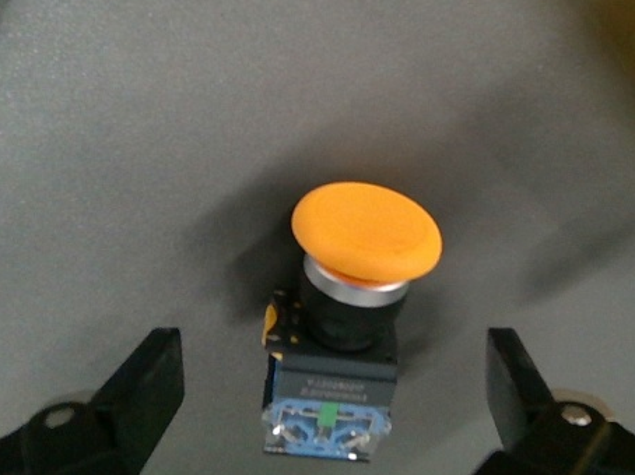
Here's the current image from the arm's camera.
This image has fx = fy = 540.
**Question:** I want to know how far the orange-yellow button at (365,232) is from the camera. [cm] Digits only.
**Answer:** 13.5

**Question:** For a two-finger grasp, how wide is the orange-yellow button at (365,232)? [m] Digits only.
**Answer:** 0.037

